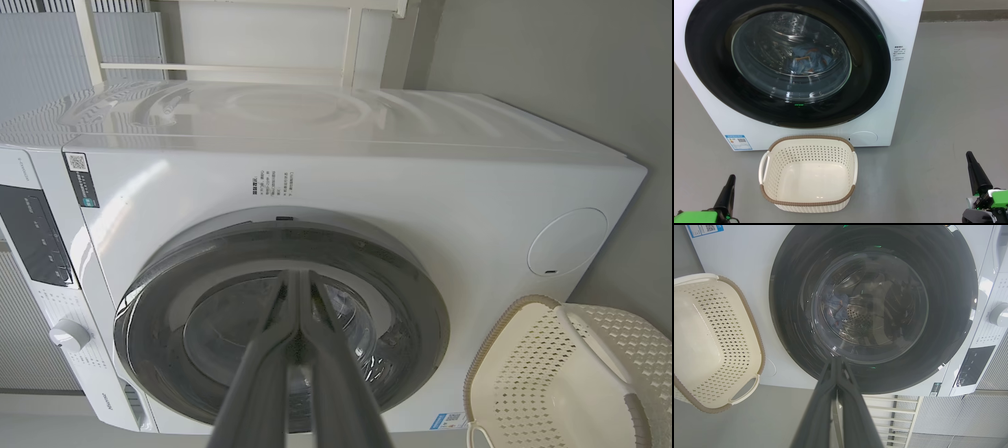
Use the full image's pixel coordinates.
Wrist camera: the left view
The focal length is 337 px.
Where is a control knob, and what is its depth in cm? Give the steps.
Location: (70, 333)
Opposite edges: (56, 322), (82, 348)
Size in pixels = sqrt((82 - 56)^2 + (348 - 322)^2) = 37 px
Physical size ≈ 5.2 cm
Depth = focal length * physical size / size in pixels = 337 * 5.2 / 37 = 47.4 cm
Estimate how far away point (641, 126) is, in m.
0.390
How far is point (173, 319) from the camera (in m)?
0.445
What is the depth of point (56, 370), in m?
1.677
